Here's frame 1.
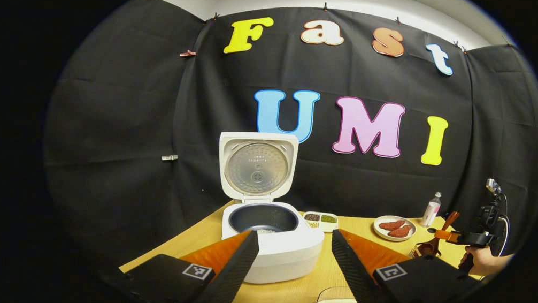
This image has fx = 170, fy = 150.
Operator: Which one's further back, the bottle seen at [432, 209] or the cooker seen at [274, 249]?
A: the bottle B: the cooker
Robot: A
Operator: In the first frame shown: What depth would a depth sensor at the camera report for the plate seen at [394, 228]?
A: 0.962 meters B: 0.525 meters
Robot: B
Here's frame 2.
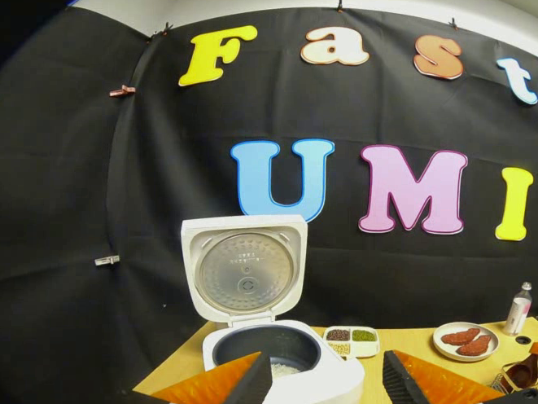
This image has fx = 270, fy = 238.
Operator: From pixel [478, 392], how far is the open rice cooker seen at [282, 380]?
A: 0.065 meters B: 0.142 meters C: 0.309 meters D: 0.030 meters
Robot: C
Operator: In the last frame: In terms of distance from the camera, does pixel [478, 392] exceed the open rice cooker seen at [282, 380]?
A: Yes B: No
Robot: B
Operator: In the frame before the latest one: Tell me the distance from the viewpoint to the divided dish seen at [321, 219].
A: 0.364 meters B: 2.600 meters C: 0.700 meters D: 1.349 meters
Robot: C
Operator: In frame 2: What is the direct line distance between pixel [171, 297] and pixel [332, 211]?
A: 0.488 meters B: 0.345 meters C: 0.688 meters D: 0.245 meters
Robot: C
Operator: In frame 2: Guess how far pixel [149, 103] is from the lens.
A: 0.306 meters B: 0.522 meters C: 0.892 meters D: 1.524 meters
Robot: C
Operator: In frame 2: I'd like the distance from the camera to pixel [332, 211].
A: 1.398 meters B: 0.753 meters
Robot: B
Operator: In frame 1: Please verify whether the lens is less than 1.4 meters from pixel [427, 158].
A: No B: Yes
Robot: B
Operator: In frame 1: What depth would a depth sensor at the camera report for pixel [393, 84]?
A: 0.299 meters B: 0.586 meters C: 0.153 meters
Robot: B
